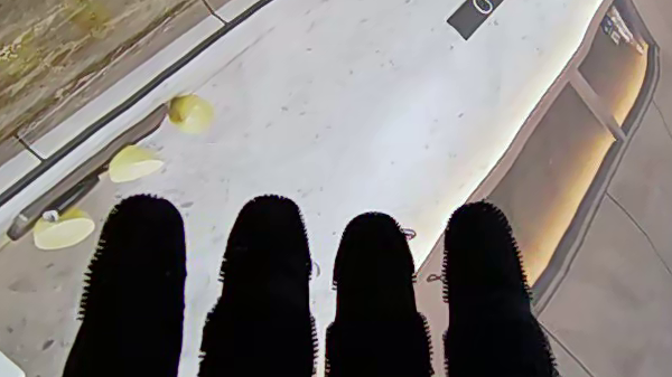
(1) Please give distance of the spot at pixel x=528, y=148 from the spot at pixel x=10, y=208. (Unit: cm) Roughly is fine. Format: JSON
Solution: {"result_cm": 56}
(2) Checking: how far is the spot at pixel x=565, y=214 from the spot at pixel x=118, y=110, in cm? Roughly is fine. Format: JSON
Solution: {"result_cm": 52}
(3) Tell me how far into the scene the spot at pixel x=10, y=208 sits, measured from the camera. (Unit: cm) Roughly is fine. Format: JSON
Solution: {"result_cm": 53}
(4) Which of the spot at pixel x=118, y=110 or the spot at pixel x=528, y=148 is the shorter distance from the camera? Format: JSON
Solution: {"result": "spot at pixel x=118, y=110"}
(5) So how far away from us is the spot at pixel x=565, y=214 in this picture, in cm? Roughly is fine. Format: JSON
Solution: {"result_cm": 74}
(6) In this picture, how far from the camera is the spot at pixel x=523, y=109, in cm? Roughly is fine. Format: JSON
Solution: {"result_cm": 74}
